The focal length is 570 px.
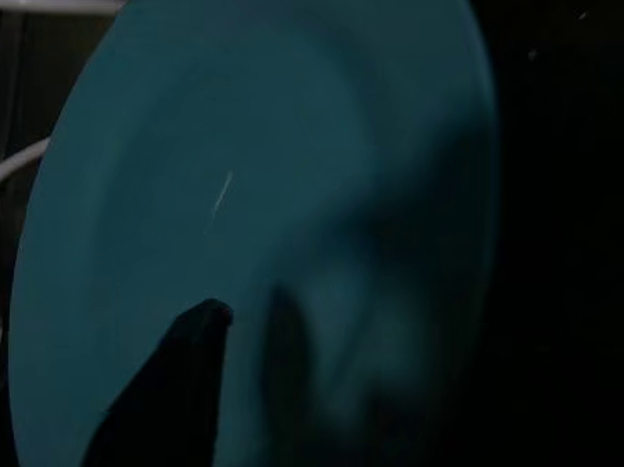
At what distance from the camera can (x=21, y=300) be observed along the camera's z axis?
8.40 inches

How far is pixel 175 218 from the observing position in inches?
7.38

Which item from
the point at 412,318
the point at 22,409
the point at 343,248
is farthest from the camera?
the point at 22,409

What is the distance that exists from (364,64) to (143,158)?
0.347 feet

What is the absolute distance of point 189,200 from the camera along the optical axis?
18.4 centimetres

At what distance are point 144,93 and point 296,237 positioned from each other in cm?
9.7

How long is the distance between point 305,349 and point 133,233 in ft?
0.32

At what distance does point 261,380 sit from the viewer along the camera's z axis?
0.14m

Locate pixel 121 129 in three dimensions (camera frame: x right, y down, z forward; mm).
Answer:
(-72, -39, 210)

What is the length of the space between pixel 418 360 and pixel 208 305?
4.0cm

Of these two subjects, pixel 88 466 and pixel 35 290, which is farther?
pixel 35 290

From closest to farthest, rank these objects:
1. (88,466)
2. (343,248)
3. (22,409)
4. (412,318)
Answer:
(88,466) < (412,318) < (343,248) < (22,409)

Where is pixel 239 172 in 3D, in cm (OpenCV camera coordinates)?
(-2.2, -1.8, 16.8)

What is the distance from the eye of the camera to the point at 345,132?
0.450 feet

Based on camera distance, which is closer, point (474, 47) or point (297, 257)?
point (474, 47)

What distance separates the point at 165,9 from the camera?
191mm

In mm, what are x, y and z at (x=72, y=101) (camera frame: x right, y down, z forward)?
(-94, -52, 216)

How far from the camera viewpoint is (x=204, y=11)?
0.593ft

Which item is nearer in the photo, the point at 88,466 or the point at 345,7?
the point at 88,466

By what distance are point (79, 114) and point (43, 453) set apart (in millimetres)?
123

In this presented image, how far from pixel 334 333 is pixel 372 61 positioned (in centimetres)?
6.1

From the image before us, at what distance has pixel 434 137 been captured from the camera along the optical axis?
0.10 meters

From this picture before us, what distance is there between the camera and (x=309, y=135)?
0.15 metres
